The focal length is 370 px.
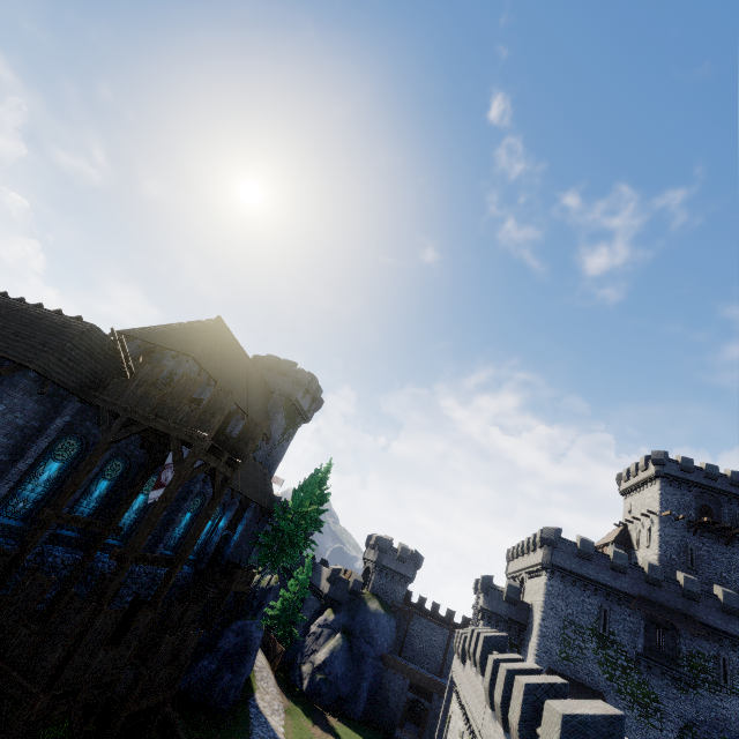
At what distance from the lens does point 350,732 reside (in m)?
33.8

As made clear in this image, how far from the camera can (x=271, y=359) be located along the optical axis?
138 ft

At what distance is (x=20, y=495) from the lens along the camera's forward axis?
597 inches

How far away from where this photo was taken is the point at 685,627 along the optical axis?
107 ft

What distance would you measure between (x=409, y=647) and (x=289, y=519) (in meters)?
28.1

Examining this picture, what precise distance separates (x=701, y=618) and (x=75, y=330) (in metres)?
52.6

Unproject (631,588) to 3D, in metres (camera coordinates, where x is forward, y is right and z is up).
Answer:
(35.31, 24.99, -20.91)

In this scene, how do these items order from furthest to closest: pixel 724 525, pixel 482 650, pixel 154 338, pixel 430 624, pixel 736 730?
pixel 430 624, pixel 724 525, pixel 736 730, pixel 154 338, pixel 482 650

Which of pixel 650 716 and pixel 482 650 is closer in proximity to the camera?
pixel 482 650

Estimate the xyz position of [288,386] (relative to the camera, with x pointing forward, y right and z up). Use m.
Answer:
(40.47, -8.92, -1.83)

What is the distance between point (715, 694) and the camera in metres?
31.1

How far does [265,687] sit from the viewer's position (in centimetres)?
3350

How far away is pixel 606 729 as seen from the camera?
7.94m

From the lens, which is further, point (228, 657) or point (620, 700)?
point (620, 700)

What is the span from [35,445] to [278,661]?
114 ft

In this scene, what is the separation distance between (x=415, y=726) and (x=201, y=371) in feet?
147

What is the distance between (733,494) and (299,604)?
173 ft

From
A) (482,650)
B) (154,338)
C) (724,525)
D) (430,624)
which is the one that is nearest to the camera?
(482,650)

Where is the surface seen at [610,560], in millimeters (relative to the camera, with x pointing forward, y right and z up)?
(36688, 23904, -18974)

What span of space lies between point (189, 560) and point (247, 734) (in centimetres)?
1303

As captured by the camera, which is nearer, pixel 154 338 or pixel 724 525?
pixel 154 338

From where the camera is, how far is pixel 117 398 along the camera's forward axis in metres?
15.5

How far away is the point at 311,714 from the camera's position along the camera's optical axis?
3419cm
